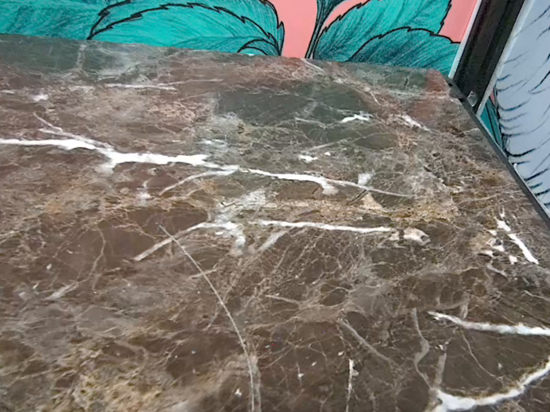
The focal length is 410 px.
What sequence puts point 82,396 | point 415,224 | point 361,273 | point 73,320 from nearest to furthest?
point 82,396, point 73,320, point 361,273, point 415,224

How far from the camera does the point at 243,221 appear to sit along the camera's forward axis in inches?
9.33

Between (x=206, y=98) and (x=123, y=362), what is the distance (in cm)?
20.4

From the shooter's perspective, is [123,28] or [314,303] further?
[123,28]

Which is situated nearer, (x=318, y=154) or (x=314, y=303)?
(x=314, y=303)

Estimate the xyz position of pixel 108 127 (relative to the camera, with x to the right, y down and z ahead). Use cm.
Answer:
(-10.2, -4.4, 29.3)

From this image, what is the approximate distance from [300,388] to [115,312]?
8.9 cm

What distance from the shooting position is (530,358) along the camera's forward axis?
178mm

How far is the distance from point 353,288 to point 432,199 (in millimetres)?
97

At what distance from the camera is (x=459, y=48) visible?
1.408ft

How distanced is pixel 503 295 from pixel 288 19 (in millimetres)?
305

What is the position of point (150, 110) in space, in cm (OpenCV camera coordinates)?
(-8.1, -5.8, 31.0)

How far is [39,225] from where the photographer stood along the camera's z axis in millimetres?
229

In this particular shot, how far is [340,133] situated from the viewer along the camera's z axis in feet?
1.012

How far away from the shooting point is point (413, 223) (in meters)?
0.244

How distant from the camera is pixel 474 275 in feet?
0.708

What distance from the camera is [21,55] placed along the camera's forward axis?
0.349 m

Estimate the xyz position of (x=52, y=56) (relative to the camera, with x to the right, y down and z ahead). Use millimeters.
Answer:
(-158, -99, 353)

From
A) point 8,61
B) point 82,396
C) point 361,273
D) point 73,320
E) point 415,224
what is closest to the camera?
point 82,396

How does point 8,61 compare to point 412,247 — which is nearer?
point 412,247

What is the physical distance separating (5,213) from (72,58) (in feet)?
0.525

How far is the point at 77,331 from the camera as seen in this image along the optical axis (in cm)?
18.6

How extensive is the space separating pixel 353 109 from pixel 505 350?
0.214 m
